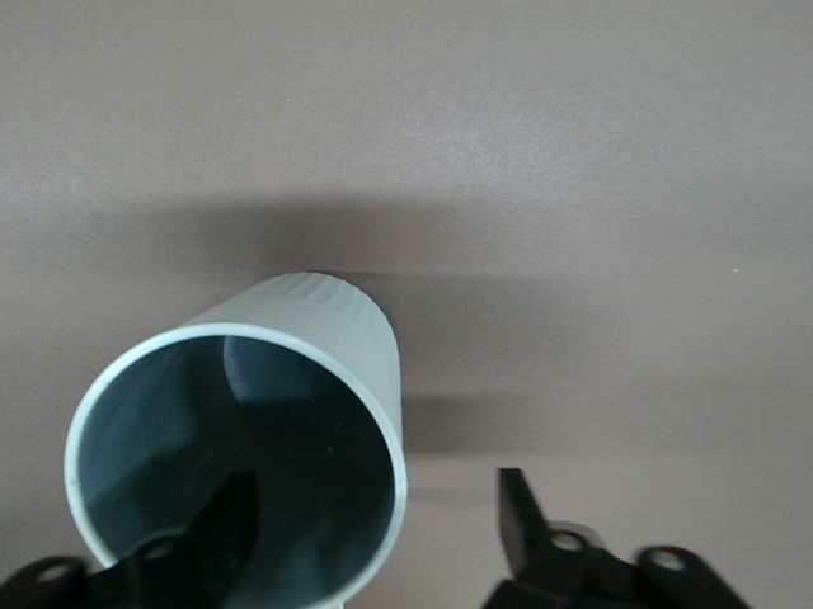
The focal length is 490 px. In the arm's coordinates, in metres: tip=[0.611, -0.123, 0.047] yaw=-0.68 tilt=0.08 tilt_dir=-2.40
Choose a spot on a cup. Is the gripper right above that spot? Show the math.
Cup: at (277, 383)
Spot straight below the gripper: (377, 485)
Offset right in the picture: about -0.046 m
Offset up in the picture: about 0.018 m
Picture right, in the arm's axes = (cos(yaw), sin(yaw)) = (cos(-0.68), sin(-0.68)) = (0.778, -0.629)
Picture up, in the arm's axes = (-sin(yaw), cos(yaw)) = (0.629, 0.778)
Move = offset right * picture right + offset up * picture up = -0.046 * (0.778, -0.629) + 0.018 * (0.629, 0.778) = (-0.024, 0.043) m
Target = tip + move = (0.611, -0.123) + (-0.024, 0.043) = (0.587, -0.080) m
Distance to move = sqrt((-0.024)^2 + 0.043^2) = 0.049 m
Lined up (within 0.02 m)? 0.049 >= 0.02, so no
